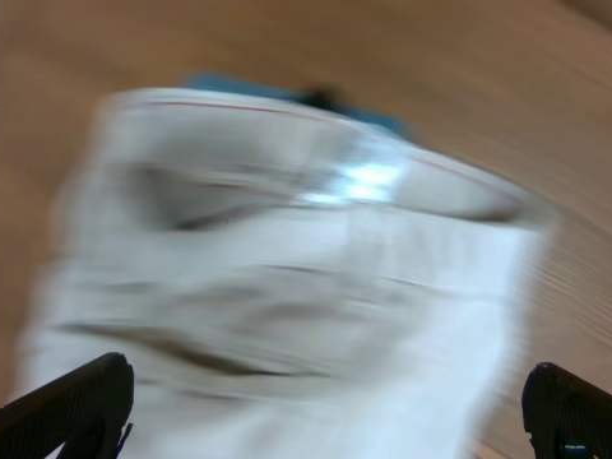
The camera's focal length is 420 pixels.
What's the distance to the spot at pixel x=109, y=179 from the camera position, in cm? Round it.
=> 34 centimeters.
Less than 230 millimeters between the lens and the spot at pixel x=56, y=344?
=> No.
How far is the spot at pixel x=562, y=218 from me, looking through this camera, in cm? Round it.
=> 35 centimeters.
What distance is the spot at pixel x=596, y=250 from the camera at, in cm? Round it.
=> 35 centimeters.
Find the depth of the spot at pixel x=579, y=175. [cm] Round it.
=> 35 centimeters.
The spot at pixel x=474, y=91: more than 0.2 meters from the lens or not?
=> Yes.
